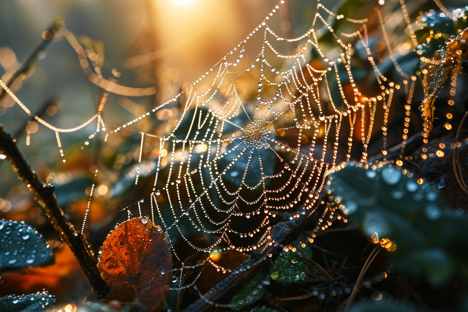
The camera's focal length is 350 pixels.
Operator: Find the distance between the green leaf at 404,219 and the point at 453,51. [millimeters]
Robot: 103
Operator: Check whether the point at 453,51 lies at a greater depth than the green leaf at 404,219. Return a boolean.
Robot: True
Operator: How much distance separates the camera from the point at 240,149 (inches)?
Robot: 8.3
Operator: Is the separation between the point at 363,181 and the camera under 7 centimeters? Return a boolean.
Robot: False
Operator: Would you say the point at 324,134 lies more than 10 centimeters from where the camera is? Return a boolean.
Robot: True
